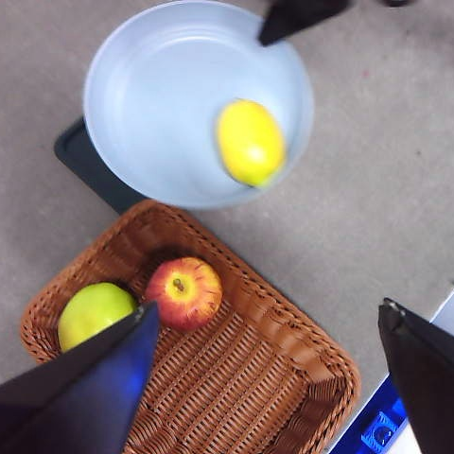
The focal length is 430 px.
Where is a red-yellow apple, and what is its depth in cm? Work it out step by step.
Location: (183, 286)
Endpoints: (166, 262), (205, 323)
Size in the image = sqrt((205 - 166)^2 + (323 - 262)^2) = 72 px
Actual size ≈ 6.9 cm
Depth = focal length * actual size / size in the image = 430 * 6.9 / 72 = 41.2 cm
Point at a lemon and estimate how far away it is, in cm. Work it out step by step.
Location: (249, 134)
Endpoints: (221, 157), (279, 128)
Size in the image = sqrt((279 - 221)^2 + (157 - 128)^2) = 65 px
Actual size ≈ 5.2 cm
Depth = focal length * actual size / size in the image = 430 * 5.2 / 65 = 34.4 cm
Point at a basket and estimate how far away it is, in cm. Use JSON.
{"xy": [255, 382], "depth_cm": 44.1}
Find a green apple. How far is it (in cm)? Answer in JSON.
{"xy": [99, 305], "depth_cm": 40.5}
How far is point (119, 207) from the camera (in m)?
0.525
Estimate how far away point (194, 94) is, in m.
0.352
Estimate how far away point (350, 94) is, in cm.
57.0
